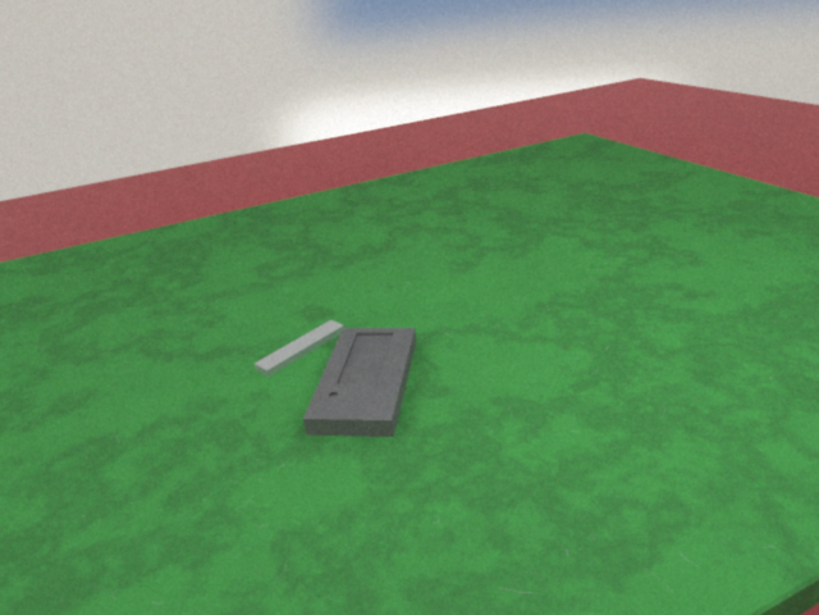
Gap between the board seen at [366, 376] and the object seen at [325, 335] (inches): 0.6
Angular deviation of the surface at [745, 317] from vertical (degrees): 90
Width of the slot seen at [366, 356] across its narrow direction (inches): 1.4
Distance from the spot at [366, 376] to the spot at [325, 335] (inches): 3.8
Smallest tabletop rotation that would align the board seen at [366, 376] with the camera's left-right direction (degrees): 82
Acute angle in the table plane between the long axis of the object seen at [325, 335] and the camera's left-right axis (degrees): 48
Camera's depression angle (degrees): 29
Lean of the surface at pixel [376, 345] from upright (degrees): 90
